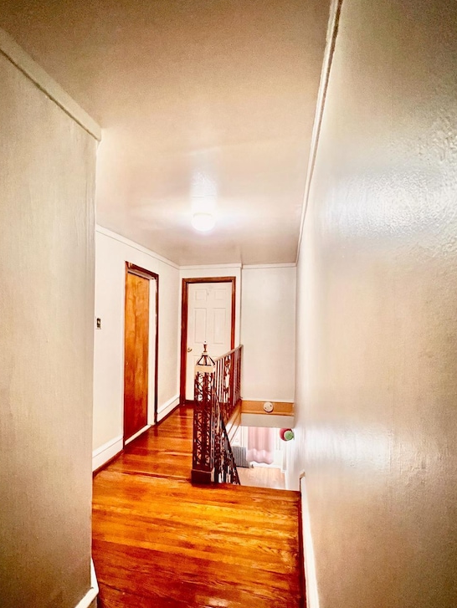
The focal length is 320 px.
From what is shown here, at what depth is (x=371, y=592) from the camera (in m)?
0.53

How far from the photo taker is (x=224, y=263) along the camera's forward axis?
513cm

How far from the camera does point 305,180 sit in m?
2.15

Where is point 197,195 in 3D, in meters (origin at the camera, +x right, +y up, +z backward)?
(-0.24, 0.80, -2.41)

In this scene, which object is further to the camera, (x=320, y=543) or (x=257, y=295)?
(x=257, y=295)

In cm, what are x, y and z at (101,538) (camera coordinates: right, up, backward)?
(-80, -148, -191)

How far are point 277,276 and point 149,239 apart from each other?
2.25m

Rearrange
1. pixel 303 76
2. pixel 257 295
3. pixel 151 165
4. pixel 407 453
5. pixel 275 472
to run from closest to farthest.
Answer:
pixel 407 453
pixel 303 76
pixel 151 165
pixel 257 295
pixel 275 472

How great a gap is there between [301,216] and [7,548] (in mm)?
2785

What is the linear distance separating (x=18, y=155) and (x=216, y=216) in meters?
1.90

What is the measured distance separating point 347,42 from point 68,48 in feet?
2.96

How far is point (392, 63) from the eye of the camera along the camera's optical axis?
514 millimetres

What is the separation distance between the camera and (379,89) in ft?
1.89

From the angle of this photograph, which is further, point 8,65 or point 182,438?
point 182,438

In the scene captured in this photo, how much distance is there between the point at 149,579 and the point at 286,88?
7.89ft

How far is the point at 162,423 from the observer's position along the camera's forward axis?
4.39 meters

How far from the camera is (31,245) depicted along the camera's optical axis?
112 cm

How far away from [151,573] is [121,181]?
2.36 metres

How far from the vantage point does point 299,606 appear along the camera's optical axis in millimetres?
1447

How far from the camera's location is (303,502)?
2120 mm

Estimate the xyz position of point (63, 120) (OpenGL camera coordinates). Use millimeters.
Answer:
(-666, 735, -1306)

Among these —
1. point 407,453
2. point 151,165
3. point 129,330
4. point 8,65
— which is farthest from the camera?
point 129,330

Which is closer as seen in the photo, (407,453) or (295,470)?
(407,453)
